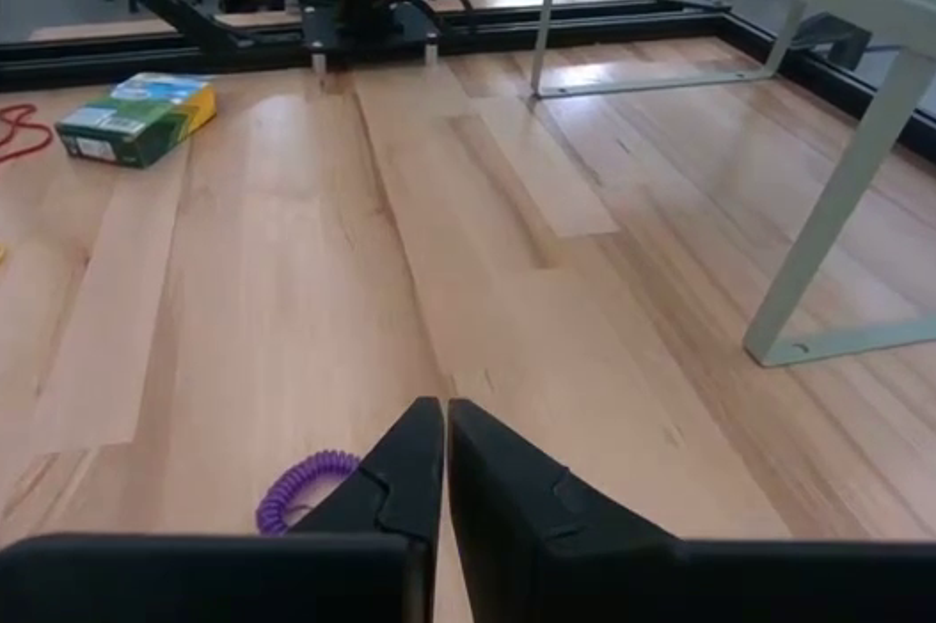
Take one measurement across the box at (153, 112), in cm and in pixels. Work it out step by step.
Actual size ≈ 11.7 cm
Endpoints: (79, 157), (209, 80)
Size in pixels = √((209 - 79)² + (157 - 80)²) = 151 px
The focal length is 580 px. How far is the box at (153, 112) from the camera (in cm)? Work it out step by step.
Distance = focal length × actual size / size in pixels = 580 × 11.7 / 151 = 44.9 cm
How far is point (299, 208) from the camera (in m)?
0.374
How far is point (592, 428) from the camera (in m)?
0.248
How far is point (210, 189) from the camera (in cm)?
39.3
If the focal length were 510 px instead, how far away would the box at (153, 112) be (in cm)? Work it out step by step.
Distance = focal length × actual size / size in pixels = 510 × 11.7 / 151 = 39.5 cm
